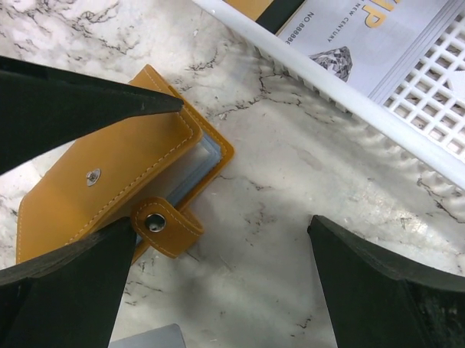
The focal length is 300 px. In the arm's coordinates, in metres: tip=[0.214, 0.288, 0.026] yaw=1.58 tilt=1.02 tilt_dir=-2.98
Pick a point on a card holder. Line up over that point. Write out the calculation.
Card holder: at (141, 167)
Spot straight below the gripper: (231, 224)
Error right in the image ~ -0.025 m
Error up in the image ~ 0.023 m
Image right, in the arm's axes = (cos(yaw), sin(yaw)) = (cos(1.58), sin(1.58)) = (-0.009, 1.000)
Image up, in the arm's axes = (-sin(yaw), cos(yaw)) = (-1.000, -0.009)
Move = error right * image right + error up * image up = -0.025 * (-0.009, 1.000) + 0.023 * (-1.000, -0.009) = (-0.023, -0.025) m
New position = tip + move = (0.214, 0.288) + (-0.023, -0.025) = (0.191, 0.263) m
Length of the move = sqrt((-0.023)**2 + (-0.025)**2) = 0.034 m
Lined up already (within 0.02 m)? 0.034 >= 0.02, so no
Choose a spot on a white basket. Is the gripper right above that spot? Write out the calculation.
White basket: at (434, 124)
Spot straight below the gripper: (231, 224)
Error right in the image ~ 0.101 m
Error up in the image ~ 0.046 m
Image right, in the arm's axes = (cos(yaw), sin(yaw)) = (cos(1.58), sin(1.58)) = (-0.009, 1.000)
Image up, in the arm's axes = (-sin(yaw), cos(yaw)) = (-1.000, -0.009)
Move = error right * image right + error up * image up = 0.101 * (-0.009, 1.000) + 0.046 * (-1.000, -0.009) = (-0.047, 0.101) m
New position = tip + move = (0.214, 0.288) + (-0.047, 0.101) = (0.167, 0.389) m
Length of the move = sqrt((-0.047)**2 + 0.101**2) = 0.111 m
Lined up (within 0.02 m)? 0.111 >= 0.02, so no
